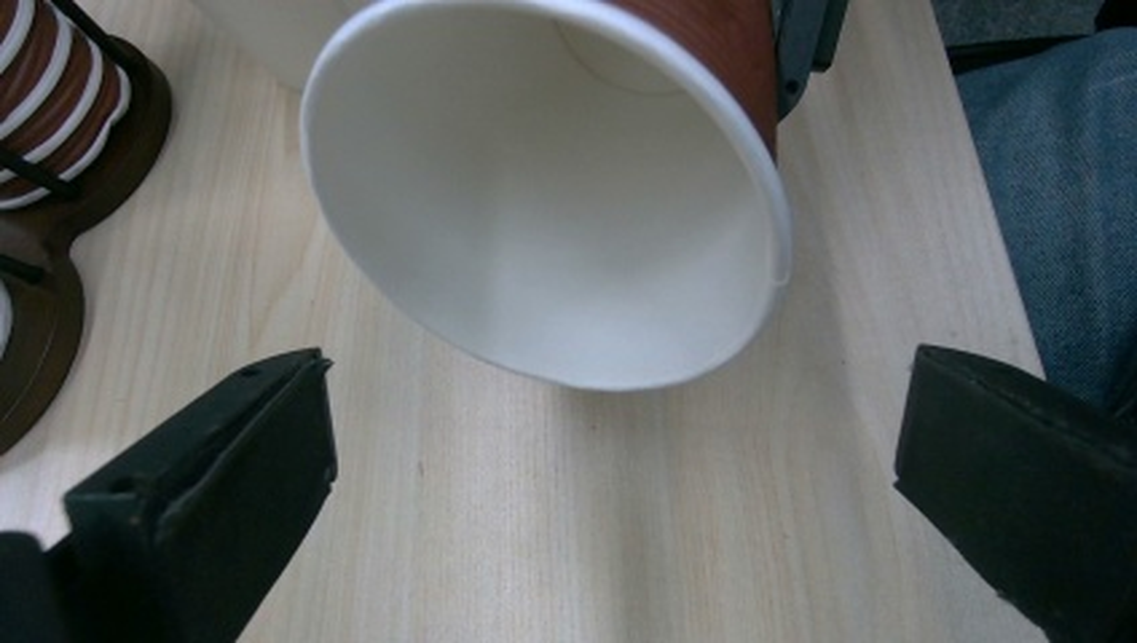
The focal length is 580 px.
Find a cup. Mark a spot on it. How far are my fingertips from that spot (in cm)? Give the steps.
Where the fingertips would meet: pixel (618, 360), depth ≈ 11.4 cm
Cup: pixel (537, 132), depth ≈ 12.8 cm
Forward = object depth − fingertip depth = 12.8 − 11.4 = 1.4 cm
Right of the fingertips ≈ -1.6 cm
Down from the fingertips ≈ -4.9 cm
Total distance = √(forward² + right² + down²) = √(1.4² + (-1.6)² + (-4.9)²) = 5.3 cm
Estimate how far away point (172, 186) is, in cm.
25.2
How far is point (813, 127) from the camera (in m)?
0.21
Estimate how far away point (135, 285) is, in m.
0.24
